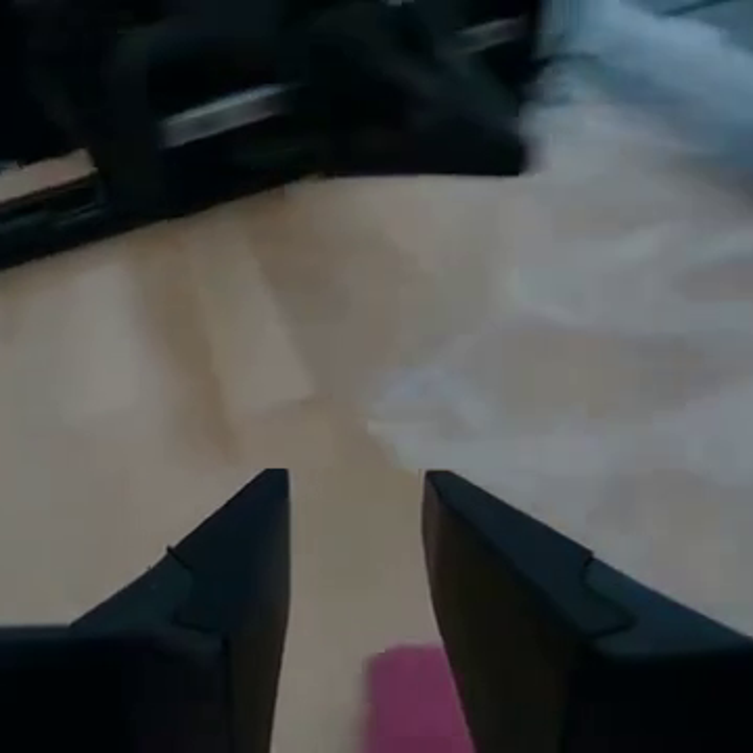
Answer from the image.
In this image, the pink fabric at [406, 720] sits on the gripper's right.
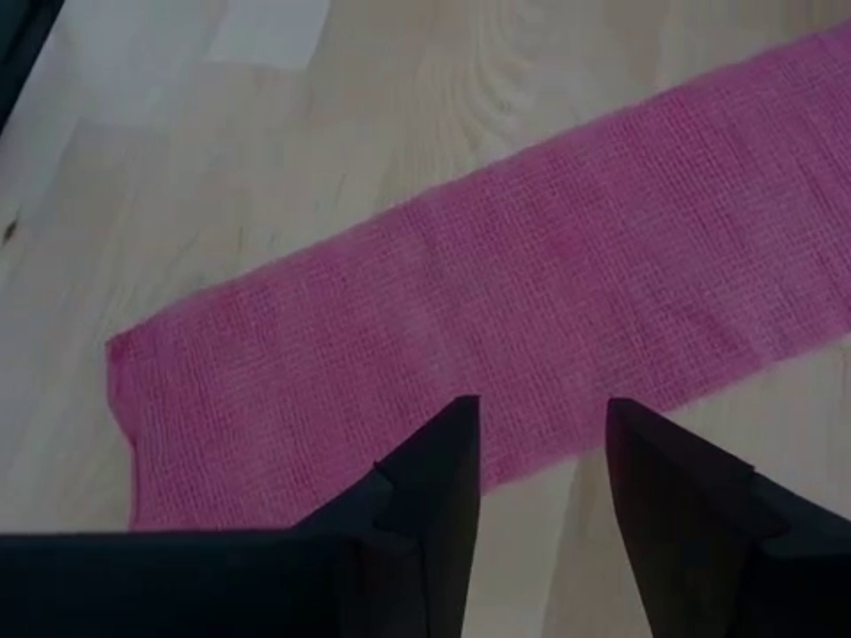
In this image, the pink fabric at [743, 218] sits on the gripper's right.
